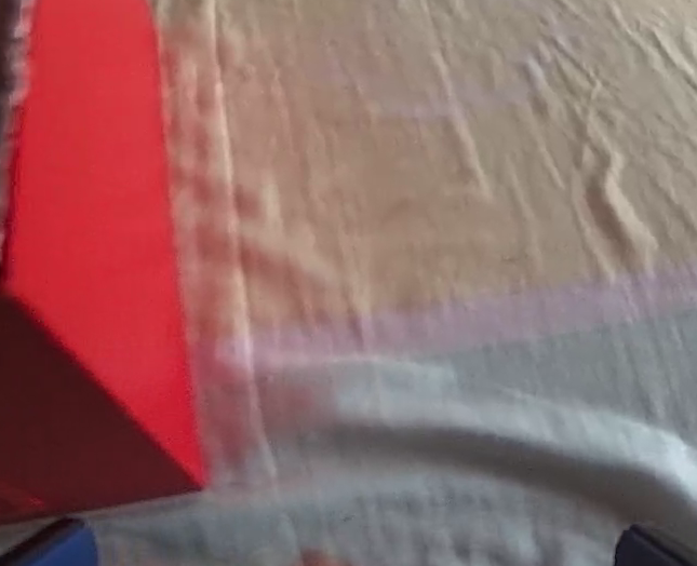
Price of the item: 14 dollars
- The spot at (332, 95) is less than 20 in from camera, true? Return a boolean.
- True
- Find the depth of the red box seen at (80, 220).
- 6.0 in.
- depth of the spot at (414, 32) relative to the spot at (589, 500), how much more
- 3.4 in.
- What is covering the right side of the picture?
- It is a wrinkled cloth with tan and grey areas.
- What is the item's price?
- The item's price is 14 dollars.
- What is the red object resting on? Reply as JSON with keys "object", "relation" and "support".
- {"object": "red box", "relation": "on", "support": "cloth"}
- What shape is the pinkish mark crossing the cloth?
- A long, straight band
